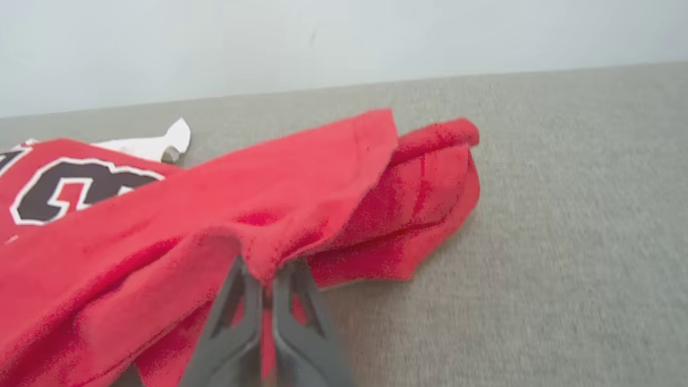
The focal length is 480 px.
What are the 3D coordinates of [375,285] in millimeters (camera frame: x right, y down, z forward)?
(13, 38, 200)

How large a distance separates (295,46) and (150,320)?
1.546ft

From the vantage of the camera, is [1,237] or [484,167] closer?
[1,237]

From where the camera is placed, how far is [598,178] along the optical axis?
24.7 cm

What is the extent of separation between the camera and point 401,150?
188 millimetres

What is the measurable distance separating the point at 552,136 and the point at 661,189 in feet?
0.218

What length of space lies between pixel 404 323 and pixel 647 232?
0.368ft

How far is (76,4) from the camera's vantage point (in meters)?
0.581

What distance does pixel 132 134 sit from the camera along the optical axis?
1.229ft

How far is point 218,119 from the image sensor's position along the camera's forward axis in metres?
0.376

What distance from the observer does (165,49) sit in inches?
23.47

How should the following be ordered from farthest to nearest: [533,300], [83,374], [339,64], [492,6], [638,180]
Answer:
[339,64] → [492,6] → [638,180] → [533,300] → [83,374]

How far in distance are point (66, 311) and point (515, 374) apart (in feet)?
0.507

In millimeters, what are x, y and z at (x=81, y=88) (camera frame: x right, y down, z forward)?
(-359, -145, 640)

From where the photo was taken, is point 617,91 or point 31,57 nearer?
point 617,91

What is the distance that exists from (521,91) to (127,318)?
0.301 meters

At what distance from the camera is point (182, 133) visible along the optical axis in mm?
338

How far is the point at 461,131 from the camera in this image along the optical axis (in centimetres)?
20.4

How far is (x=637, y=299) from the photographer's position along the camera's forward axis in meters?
0.184

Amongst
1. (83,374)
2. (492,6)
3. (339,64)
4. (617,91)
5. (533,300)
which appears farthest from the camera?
(339,64)

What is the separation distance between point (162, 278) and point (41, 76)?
0.638 meters

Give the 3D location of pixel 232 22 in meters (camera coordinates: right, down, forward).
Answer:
(-0.130, -0.197, 0.568)

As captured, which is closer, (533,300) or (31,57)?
(533,300)
